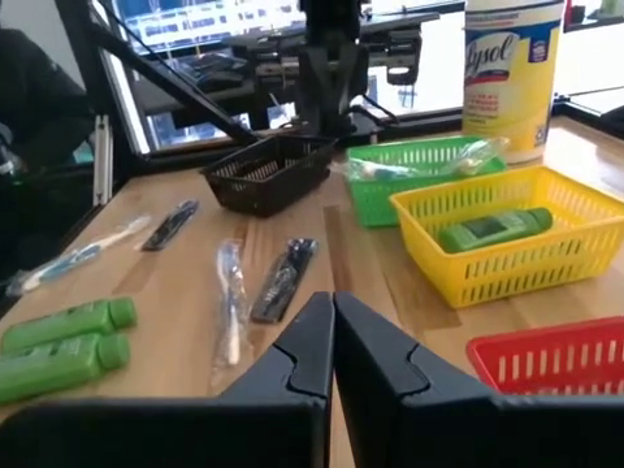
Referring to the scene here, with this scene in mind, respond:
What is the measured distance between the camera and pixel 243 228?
1.609ft

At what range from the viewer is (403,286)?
14.02 inches

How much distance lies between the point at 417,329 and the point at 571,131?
484 mm

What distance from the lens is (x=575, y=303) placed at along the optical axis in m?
0.312

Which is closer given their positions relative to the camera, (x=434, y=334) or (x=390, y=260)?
(x=434, y=334)

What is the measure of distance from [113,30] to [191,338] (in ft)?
1.721

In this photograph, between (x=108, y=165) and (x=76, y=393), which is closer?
(x=76, y=393)

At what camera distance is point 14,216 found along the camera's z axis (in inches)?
30.11

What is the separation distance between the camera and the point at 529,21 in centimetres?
46.7

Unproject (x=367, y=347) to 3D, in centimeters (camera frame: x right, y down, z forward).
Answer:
(1.0, 2.0, 7.4)

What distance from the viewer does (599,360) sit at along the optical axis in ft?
0.745

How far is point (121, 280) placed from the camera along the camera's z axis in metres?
0.421

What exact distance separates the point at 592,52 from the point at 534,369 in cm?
374.1

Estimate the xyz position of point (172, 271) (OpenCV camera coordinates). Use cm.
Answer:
(-14.2, 3.8, 42.4)

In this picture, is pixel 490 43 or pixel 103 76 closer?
pixel 490 43

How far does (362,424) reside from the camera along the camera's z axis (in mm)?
78

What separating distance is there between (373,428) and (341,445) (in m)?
0.187

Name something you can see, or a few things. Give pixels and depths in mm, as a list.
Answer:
- tall white plastic canister (511,72): 494 mm
